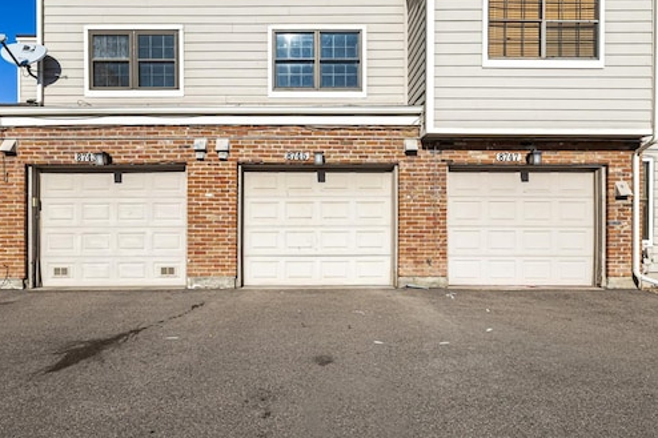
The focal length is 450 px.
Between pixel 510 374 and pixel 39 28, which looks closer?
pixel 510 374

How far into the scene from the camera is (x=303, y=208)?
27.0 ft

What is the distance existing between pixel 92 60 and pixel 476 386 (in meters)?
9.18

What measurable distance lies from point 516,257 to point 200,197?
231 inches

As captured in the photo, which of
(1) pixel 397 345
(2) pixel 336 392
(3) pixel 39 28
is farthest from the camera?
(3) pixel 39 28

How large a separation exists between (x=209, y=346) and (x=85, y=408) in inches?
60.5

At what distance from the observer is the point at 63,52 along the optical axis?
900 cm

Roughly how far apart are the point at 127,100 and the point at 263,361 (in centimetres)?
675

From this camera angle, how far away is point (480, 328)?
554cm

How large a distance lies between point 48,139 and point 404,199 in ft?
21.3

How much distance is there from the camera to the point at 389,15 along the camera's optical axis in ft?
29.8

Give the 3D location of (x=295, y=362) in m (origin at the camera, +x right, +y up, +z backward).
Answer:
(-0.33, -1.37, -4.25)

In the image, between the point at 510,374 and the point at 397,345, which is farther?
the point at 397,345

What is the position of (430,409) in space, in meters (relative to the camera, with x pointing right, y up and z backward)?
(0.75, -1.41, -3.31)

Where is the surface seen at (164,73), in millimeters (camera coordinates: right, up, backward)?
(-3321, 2924, -8987)

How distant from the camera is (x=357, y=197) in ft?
27.1

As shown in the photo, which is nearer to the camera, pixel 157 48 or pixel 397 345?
pixel 397 345

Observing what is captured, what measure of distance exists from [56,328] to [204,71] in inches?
220

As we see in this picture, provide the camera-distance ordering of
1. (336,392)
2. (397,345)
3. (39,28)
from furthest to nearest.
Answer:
(39,28), (397,345), (336,392)

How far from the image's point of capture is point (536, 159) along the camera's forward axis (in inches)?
315

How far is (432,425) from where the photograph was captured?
10.1 ft

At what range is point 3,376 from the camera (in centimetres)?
392

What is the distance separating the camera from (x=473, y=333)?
5.29 meters
